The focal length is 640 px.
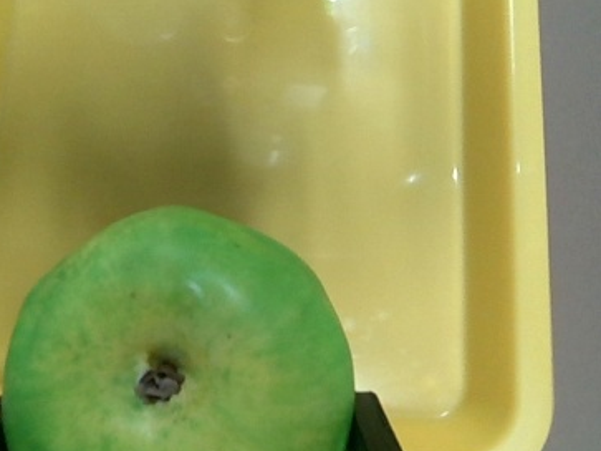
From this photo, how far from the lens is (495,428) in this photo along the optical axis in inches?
10.05

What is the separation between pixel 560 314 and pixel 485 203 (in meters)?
0.057

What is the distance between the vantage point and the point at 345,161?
28.9 cm

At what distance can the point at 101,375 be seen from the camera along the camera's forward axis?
0.123m

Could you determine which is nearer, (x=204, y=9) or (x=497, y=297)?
(x=497, y=297)

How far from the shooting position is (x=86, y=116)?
281 millimetres

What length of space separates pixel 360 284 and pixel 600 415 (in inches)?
4.35

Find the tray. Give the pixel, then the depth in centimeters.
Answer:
(240, 113), 28.8 centimeters

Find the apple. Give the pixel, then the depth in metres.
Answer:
[177, 403], 0.124 metres

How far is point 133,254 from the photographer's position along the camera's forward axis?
0.419ft

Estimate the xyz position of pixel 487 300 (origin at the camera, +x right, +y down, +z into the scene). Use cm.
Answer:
(7.6, 3.0, 27.4)

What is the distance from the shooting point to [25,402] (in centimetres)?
12.5

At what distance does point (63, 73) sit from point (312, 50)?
0.381 feet

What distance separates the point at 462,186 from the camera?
0.962 ft

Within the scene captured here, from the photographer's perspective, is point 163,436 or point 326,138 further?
point 326,138

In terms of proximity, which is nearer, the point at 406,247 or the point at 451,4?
the point at 406,247

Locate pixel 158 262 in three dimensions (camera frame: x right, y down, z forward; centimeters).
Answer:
(-2.8, 0.7, 12.6)

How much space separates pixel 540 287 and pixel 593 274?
4.5cm

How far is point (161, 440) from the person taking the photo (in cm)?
12.2
